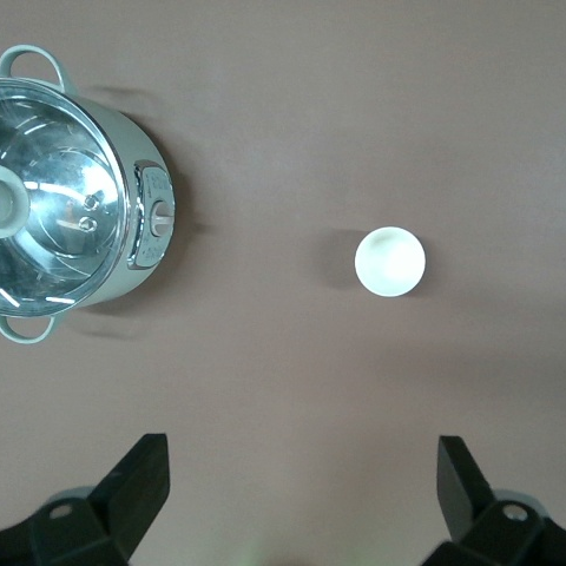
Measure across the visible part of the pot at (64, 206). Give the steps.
True size: about 26.3 cm
Opposite edges: (62, 65), (62, 318)
Apparent size = 318 - 65 = 253 px
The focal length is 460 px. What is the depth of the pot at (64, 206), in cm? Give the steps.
Depth = focal length * true size / apparent size = 460 * 26.3 / 253 = 47.8 cm
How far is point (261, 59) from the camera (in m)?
0.56
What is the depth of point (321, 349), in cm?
60.7
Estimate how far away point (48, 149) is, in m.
0.51
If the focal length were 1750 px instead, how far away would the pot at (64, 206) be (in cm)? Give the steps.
Depth = focal length * true size / apparent size = 1750 * 26.3 / 253 = 181.9 cm
